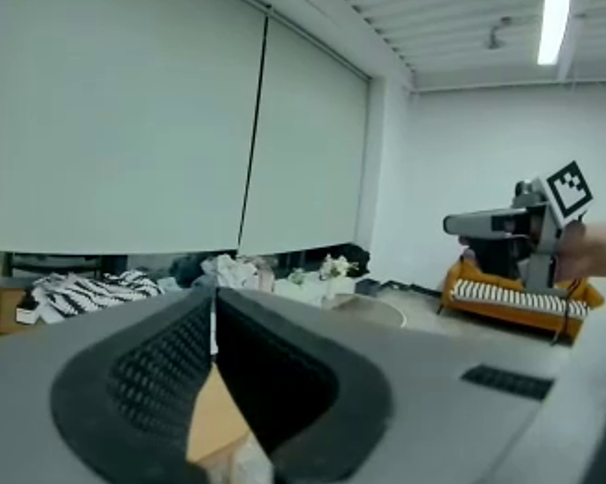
Distance from camera: which is greater, the surface at (54, 124) or the surface at (207, 150)?

surface at (207, 150)

Tell me the distance between the camera and the surface at (141, 200). Answer in feet.

4.5

Of the two, the surface at (414, 150) and the surface at (292, 106), which one is farther back?

surface at (414, 150)

Between the surface at (54, 124) and the surface at (141, 200), what's the distance? Answer in feet.

2.1

How much extra distance from the camera does the surface at (381, 150) have compared with the surface at (133, 119)? Answer in feet.

6.7

Straight-line distance, the surface at (207, 150) to the surface at (292, 106)? Answer in feet.

3.1

